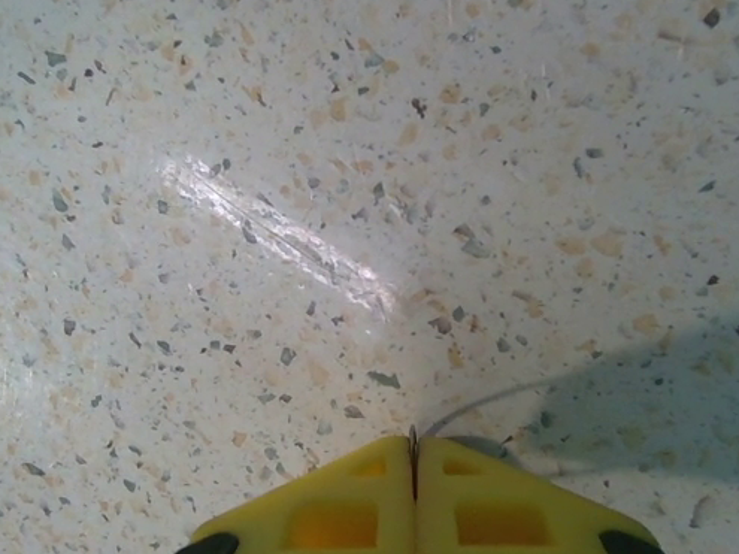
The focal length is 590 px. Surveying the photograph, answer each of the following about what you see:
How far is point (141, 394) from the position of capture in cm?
11.7

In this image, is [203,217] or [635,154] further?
[203,217]

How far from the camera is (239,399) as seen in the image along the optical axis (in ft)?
0.361

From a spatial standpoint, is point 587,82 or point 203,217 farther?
point 203,217

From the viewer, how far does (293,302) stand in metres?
0.101

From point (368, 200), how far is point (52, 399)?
0.268 feet

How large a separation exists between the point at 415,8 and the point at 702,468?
81 millimetres

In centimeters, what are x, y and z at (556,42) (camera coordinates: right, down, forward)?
(2.6, -3.2, 7.7)

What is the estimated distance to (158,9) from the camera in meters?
0.094

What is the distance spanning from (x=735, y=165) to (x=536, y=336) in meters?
0.037

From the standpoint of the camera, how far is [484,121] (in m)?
0.083

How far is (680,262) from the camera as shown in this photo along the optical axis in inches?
3.15

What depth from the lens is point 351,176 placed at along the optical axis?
0.092 meters

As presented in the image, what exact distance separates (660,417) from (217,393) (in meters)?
0.076

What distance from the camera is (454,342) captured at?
9.4 cm

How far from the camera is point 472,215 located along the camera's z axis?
0.287 ft

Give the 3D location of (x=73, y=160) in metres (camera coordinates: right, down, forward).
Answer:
(-0.053, -0.021, 0.107)

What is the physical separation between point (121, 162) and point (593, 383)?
8.7 centimetres

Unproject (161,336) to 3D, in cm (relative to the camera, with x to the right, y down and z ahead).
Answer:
(-3.8, 1.1, 11.2)

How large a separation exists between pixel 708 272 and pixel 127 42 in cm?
9.8
